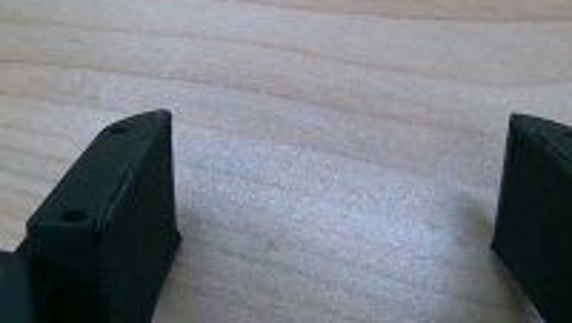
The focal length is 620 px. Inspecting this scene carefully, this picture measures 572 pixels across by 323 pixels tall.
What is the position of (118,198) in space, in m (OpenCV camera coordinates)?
(-0.021, 0.004, 0.077)

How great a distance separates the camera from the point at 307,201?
145 millimetres

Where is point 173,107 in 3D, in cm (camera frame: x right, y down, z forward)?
(-2.9, -1.4, 15.7)

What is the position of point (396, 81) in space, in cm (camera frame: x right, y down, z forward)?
(2.8, -2.0, 15.6)

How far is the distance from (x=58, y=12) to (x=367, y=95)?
89mm

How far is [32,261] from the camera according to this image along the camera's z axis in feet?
0.24

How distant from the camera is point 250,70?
15.9cm

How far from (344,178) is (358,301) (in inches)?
1.11

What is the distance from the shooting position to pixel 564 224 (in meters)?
0.08

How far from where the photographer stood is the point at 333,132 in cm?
15.1

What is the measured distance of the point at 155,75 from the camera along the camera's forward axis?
160 millimetres

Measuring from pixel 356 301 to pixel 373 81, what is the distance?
0.179ft

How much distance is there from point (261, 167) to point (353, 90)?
1.20 inches

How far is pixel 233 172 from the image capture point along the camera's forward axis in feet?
0.49

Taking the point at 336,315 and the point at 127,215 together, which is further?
the point at 336,315

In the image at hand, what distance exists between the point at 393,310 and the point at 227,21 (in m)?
0.09

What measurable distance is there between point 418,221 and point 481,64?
45 mm

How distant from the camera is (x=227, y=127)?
153 millimetres

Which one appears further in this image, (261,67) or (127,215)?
(261,67)

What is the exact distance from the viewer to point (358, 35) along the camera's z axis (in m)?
0.16
